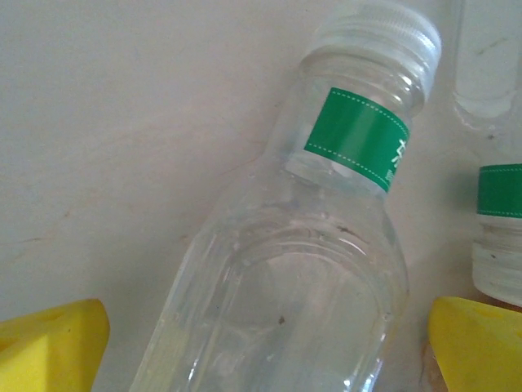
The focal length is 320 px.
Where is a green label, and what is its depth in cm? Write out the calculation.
Location: (499, 180)
Edges: (499, 165), (499, 216)
Size in the image = 216 − 165 = 51 px
True size ≈ 1.8 cm
Depth = focal length × true size ÷ size in the image = 320 × 1.8 ÷ 51 = 11.3 cm
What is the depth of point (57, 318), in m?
0.078
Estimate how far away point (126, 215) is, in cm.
11.9
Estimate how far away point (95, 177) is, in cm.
11.7
